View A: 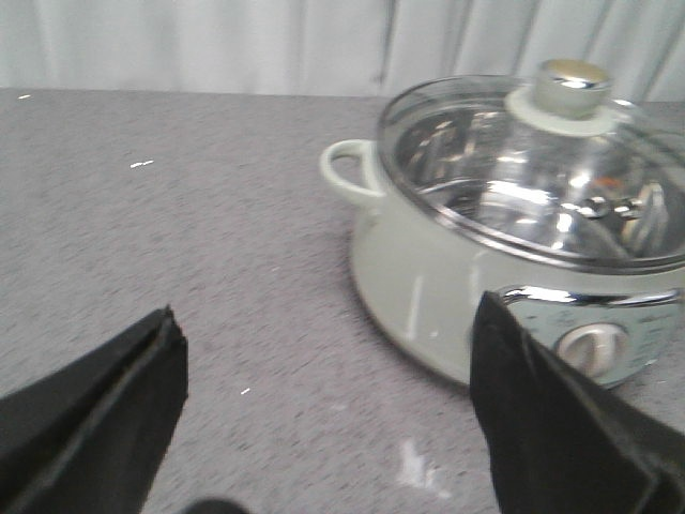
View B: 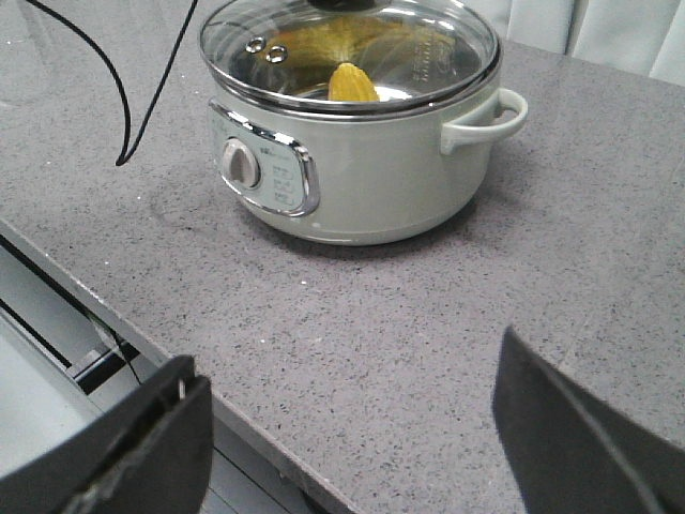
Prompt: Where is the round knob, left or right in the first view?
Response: right

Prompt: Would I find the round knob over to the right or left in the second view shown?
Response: left

